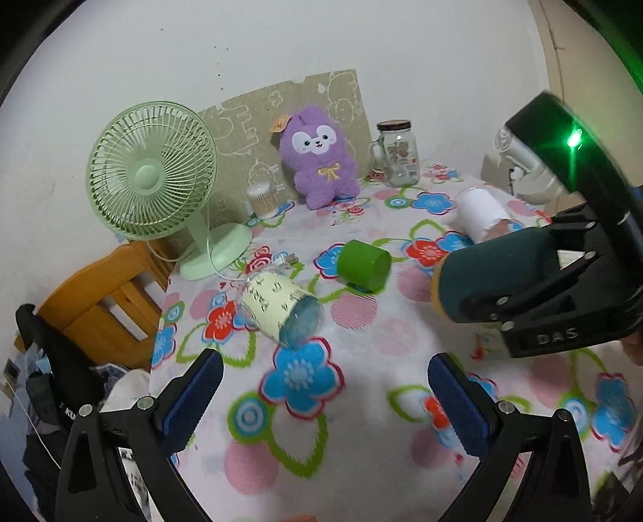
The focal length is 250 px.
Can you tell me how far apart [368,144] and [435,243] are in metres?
0.37

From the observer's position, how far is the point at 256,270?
0.39 m

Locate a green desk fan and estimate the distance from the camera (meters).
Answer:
(150,172), 0.251 meters

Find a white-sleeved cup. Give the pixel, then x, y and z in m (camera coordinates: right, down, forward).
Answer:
(482, 215), at (0.202, -0.083, 0.259)

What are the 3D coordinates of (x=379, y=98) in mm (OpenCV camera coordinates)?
(138, -451, 481)

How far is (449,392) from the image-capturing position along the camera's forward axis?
8.5cm

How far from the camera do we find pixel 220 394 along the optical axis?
233 millimetres

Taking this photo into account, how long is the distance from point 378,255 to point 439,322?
97 millimetres

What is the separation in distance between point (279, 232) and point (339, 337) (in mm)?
278

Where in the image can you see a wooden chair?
(100, 305)

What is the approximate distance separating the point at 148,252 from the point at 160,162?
0.29 meters

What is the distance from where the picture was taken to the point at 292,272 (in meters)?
0.36

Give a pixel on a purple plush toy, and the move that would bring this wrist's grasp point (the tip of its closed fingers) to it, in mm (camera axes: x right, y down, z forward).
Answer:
(320, 160), offset (-7, -269, 312)

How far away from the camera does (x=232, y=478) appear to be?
0.16 metres

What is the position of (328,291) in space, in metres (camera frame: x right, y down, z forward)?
(0.006, 0.014, 0.309)

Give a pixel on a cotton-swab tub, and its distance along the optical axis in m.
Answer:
(262, 200), 0.500 m

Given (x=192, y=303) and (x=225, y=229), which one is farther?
(x=225, y=229)

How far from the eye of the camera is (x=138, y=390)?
15.82 inches

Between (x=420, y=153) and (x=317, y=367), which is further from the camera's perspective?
(x=420, y=153)

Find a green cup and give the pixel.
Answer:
[363, 264]

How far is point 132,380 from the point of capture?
1.399ft

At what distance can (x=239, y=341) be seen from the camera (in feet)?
0.94
